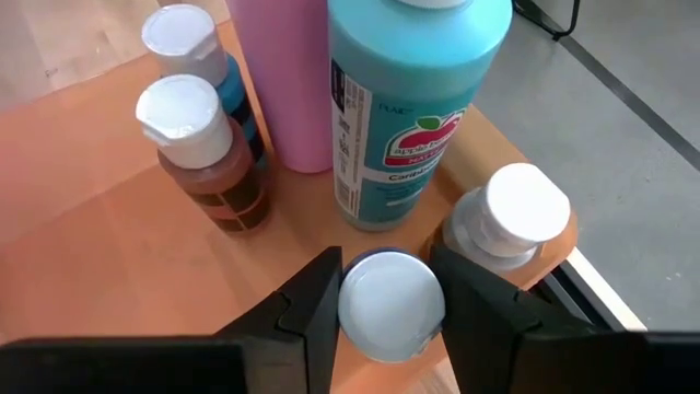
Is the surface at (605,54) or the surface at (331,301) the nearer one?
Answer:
the surface at (331,301)
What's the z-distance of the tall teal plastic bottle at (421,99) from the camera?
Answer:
9.6cm
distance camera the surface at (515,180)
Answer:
11.3cm
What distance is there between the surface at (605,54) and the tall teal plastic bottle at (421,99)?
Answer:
179.5cm
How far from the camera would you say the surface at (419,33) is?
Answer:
8.4cm
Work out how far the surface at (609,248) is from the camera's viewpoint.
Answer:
112.7cm
